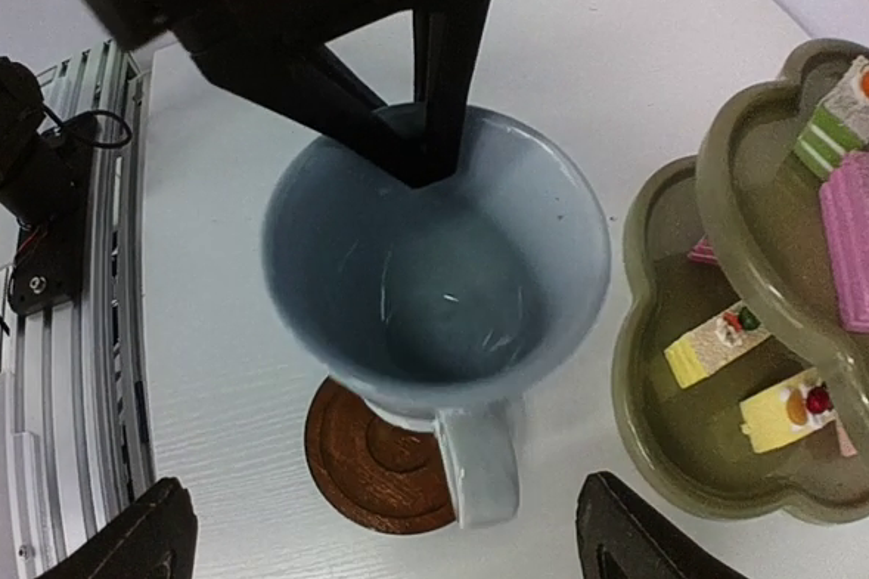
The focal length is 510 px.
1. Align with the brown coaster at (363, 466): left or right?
Left
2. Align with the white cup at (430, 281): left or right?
Right
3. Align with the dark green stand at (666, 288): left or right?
Right
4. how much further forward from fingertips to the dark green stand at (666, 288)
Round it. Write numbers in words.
Seven inches
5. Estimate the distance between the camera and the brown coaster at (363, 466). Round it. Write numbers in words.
Ten inches
